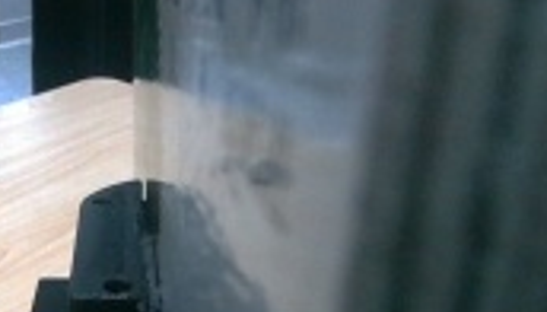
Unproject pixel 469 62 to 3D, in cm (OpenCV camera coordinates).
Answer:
(1.1, -0.5, 4.3)

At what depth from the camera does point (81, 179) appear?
1.613 ft

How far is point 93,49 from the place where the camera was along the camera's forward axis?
1426 mm

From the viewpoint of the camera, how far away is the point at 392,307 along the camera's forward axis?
1.79 inches

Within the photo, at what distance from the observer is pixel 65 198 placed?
46.5 cm

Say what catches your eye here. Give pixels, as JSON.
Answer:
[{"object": "book", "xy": [408, 234]}]

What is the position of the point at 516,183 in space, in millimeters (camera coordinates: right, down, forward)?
(14, 2, 45)

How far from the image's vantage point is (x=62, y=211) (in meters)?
0.447

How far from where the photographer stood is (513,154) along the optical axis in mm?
45

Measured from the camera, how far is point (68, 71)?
1.439 metres

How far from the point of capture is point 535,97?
0.044 meters
